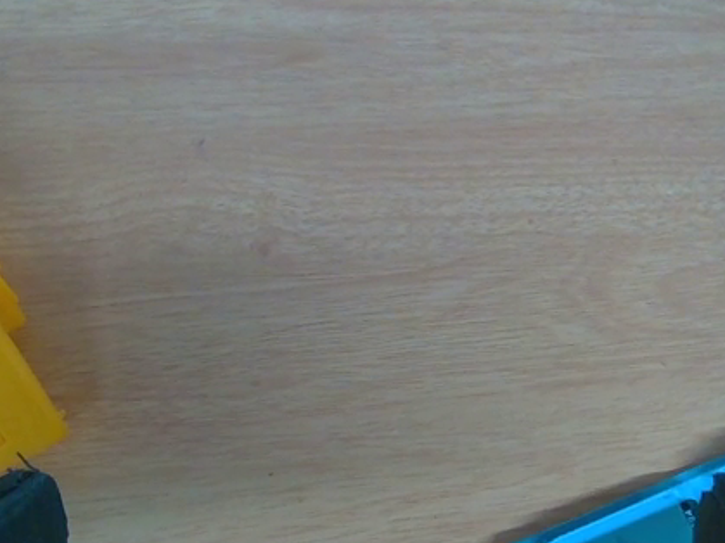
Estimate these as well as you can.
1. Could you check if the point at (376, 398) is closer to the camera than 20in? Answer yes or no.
yes
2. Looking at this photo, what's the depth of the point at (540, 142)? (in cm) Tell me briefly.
The distance from the camera to the point at (540, 142) is 30.7cm.
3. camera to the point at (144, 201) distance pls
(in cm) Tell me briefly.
From the viewpoint of this photo, the point at (144, 201) is 27.4cm away.
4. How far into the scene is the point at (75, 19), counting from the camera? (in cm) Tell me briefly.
The range from the camera to the point at (75, 19) is 31.2cm.
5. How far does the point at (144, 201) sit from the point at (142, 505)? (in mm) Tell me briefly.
The distance of the point at (142, 505) from the point at (144, 201) is about 118mm.
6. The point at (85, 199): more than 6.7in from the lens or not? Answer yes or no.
yes
